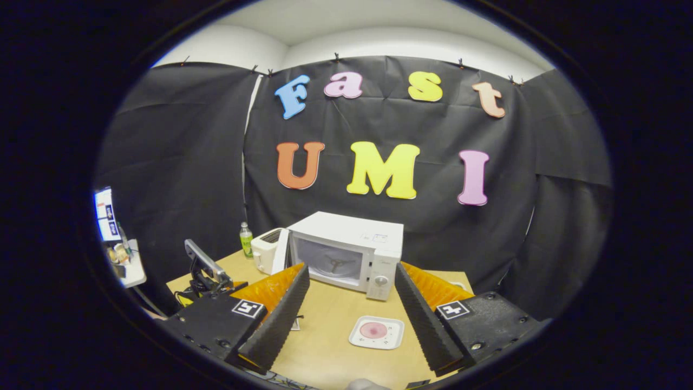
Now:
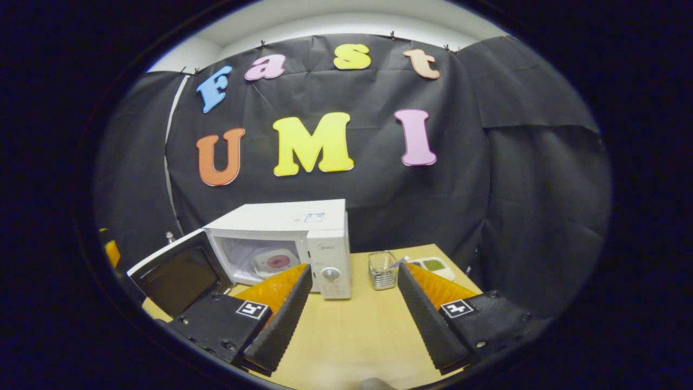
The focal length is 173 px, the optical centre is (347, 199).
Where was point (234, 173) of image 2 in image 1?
[310, 181]
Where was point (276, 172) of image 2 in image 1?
[348, 189]
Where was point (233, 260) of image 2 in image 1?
[303, 258]
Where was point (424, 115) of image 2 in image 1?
[485, 157]
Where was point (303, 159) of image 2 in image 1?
[374, 182]
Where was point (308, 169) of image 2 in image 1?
[377, 192]
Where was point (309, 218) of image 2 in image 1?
[376, 237]
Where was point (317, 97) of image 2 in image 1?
[392, 126]
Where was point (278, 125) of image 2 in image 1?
[355, 147]
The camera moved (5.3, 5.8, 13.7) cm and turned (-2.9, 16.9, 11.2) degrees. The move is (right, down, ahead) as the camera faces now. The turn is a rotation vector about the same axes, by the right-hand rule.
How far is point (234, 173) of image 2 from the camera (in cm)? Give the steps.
Match in image 1: (310, 181)
Lens distortion: too large to triangulate
Depth ≈ 69.4 cm
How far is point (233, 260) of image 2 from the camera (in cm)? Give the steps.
Match in image 1: (303, 258)
Lens distortion: too large to triangulate
Depth ≈ 45.9 cm
